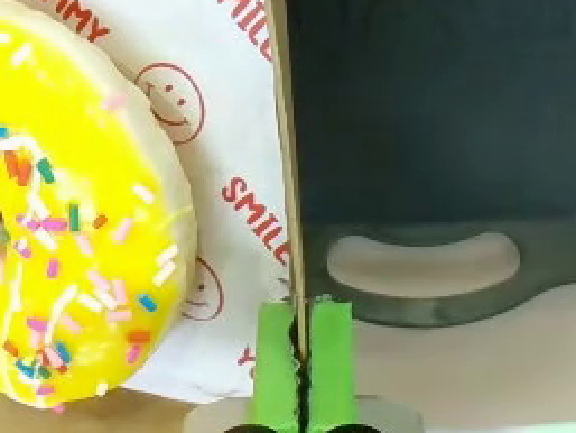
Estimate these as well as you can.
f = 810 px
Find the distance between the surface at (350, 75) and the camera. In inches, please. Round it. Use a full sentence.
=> Looking through the camera, the surface at (350, 75) is about 13 inches away.
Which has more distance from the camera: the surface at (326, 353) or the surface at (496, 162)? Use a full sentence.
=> Of the surface at (496, 162) and the surface at (326, 353), the camera is farther from the surface at (496, 162).
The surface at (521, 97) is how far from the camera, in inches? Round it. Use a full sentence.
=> The z-distance from the camera to the surface at (521, 97) is 13 inches.
